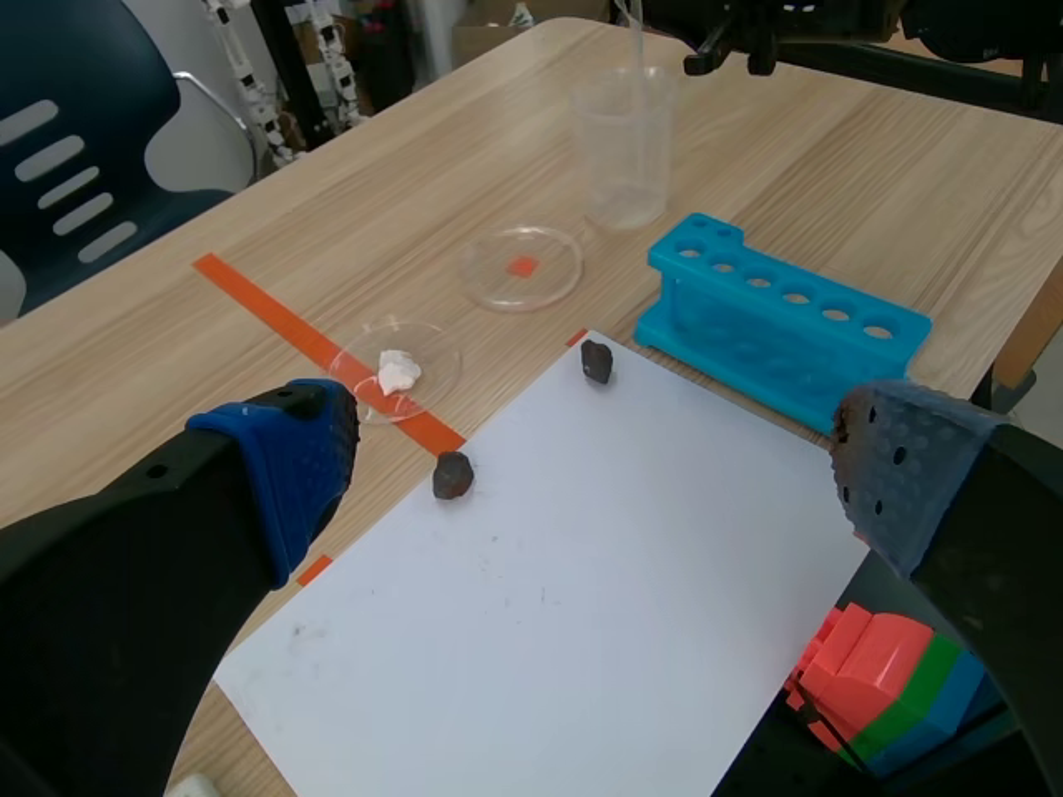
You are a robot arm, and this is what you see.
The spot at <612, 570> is 0.0 in above the table.
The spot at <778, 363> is 0.7 in above the table.
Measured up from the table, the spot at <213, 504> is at 9.7 in.
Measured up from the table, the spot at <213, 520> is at 9.6 in.
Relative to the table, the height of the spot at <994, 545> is 9.2 in.
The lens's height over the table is 12.3 in.
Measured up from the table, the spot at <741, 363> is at 0.6 in.
